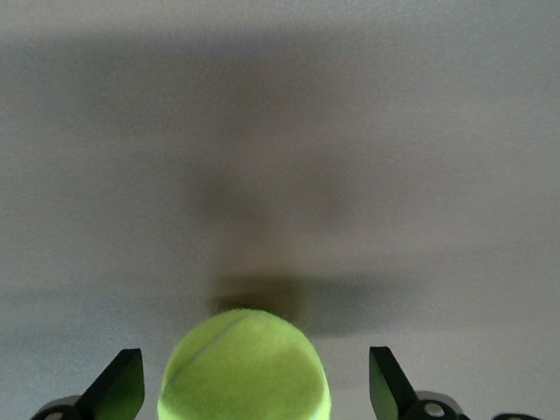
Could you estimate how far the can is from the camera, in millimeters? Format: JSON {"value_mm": null}
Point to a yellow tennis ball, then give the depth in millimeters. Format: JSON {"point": [244, 388], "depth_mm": 134}
